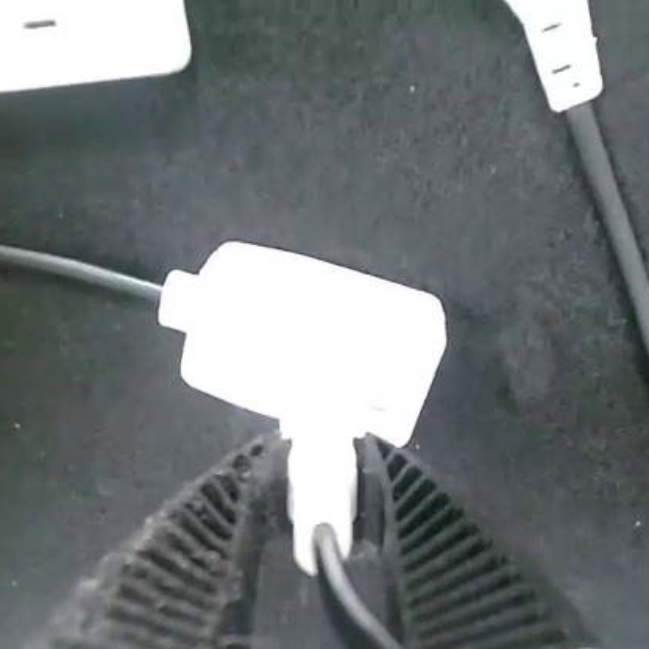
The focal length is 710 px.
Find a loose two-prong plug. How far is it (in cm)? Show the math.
Position in the image: (557, 47)
Opposite edges: (532, 57), (592, 31)
Size in pixels = sqrt((592 - 532)^2 + (57 - 31)^2) = 65 px
Actual size ≈ 1.1 cm
Depth = focal length * actual size / size in pixels = 710 * 1.1 / 65 = 12.0 cm
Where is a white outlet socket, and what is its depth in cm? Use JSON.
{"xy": [309, 345], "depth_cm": 13.1}
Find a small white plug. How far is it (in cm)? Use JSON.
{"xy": [325, 496], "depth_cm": 11.8}
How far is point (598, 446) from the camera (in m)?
0.163
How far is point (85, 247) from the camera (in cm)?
14.7
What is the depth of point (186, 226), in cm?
14.5
